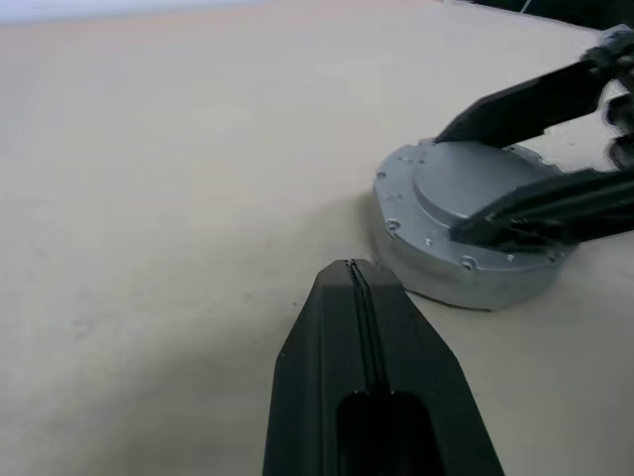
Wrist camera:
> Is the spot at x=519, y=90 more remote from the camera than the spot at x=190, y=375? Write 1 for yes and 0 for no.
1
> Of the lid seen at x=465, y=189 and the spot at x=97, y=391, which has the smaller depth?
The spot at x=97, y=391.
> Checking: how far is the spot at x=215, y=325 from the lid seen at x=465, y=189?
Roughly 12.2cm.
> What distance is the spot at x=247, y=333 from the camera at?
Roughly 15.7cm.
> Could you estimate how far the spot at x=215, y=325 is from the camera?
Roughly 15.9cm.
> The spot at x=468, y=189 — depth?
Roughly 17.2cm.
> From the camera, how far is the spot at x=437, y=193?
Roughly 17.2cm.
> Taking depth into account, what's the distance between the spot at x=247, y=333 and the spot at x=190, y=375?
Roughly 2.6cm.
